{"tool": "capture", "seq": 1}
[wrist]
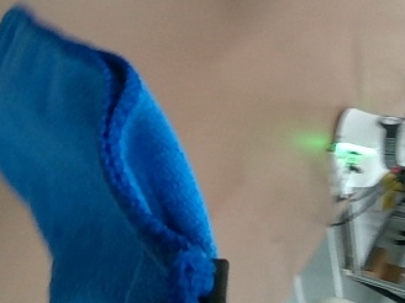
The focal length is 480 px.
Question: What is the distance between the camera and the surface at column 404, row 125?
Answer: Approx. 109.0 cm

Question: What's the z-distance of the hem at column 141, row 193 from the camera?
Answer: Approx. 15.4 cm

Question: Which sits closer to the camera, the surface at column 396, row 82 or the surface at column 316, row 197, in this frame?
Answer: The surface at column 316, row 197

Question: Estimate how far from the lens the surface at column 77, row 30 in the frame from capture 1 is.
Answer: Approx. 54.3 cm

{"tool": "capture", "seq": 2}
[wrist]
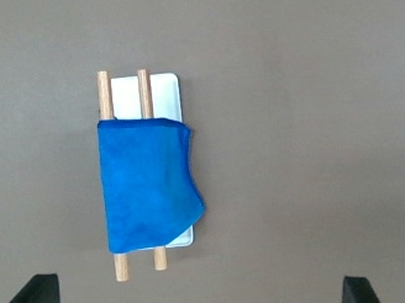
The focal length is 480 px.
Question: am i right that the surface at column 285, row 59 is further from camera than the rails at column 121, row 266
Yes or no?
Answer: Yes

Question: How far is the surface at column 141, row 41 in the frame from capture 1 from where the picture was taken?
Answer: Approx. 62.0 cm

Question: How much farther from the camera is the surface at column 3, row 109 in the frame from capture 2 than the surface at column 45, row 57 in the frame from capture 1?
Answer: 46.3 cm

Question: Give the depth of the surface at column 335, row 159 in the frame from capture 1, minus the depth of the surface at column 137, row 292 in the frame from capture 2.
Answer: 46.1 cm

